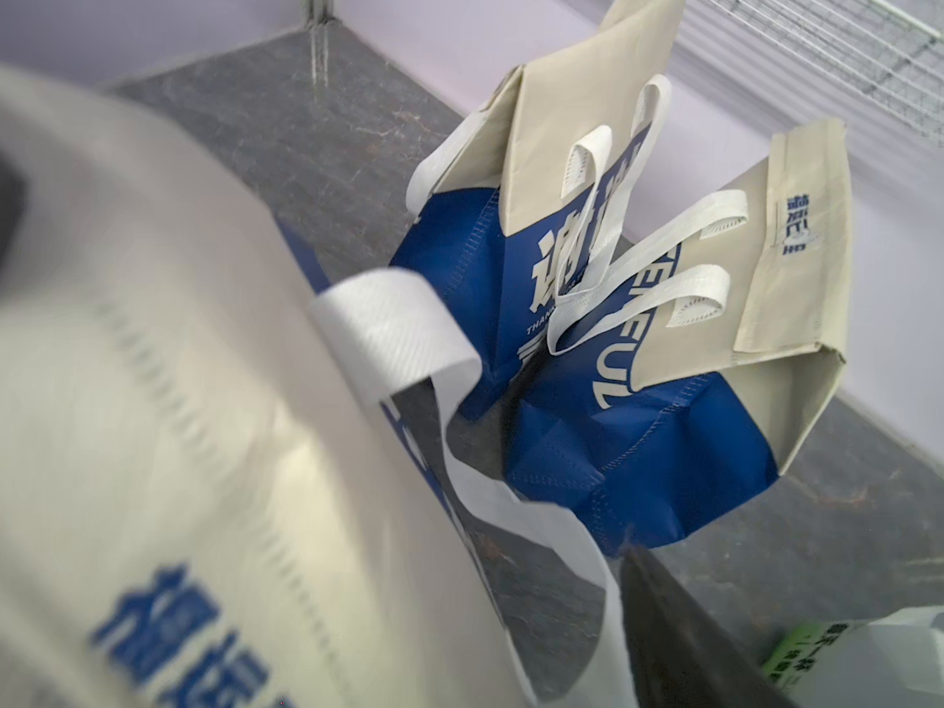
> On which side, left or right, of the fingers is the bag at <675, 403>?
Right.
> Quick check: fingertips to the bag at <675, 403>, along the approach axis, how far? (in mm)
148 mm.
